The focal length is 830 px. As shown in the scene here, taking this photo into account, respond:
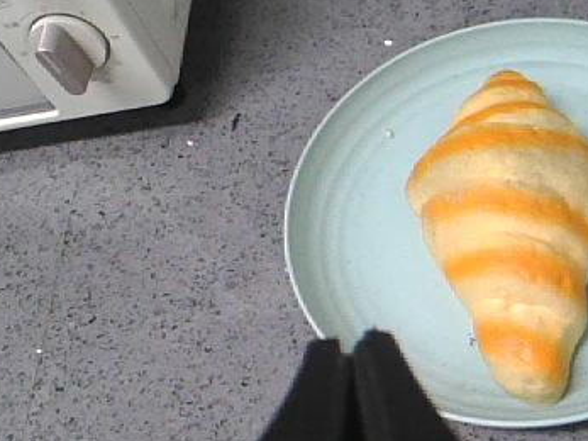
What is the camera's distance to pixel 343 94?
0.438 meters

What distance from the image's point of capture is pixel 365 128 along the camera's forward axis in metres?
0.404

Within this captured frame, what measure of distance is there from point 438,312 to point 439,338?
0.038 feet

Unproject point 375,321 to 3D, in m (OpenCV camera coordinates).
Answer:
(0.035, 0.043, 0.355)

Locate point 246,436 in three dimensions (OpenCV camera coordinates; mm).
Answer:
(-19, 88, 349)

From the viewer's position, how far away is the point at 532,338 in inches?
11.92

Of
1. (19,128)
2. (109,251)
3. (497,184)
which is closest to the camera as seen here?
(497,184)

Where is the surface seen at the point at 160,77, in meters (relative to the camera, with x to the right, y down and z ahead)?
(-0.066, -0.071, 0.417)

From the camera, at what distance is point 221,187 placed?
428 millimetres

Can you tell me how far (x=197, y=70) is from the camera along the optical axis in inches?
18.92

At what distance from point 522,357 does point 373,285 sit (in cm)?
8.2

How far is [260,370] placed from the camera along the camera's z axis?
1.192ft

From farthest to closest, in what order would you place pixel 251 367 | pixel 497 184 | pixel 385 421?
1. pixel 251 367
2. pixel 497 184
3. pixel 385 421

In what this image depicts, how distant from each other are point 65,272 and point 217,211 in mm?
81

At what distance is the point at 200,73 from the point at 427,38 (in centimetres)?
13.1

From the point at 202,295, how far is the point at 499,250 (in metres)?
0.147

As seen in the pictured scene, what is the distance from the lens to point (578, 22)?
1.235 ft

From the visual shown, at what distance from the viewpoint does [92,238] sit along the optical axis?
1.423 feet

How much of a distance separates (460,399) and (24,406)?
0.196 metres

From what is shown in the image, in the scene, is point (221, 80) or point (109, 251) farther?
point (221, 80)

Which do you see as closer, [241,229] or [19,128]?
[241,229]

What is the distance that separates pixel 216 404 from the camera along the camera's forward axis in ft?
1.185

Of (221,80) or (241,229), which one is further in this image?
(221,80)
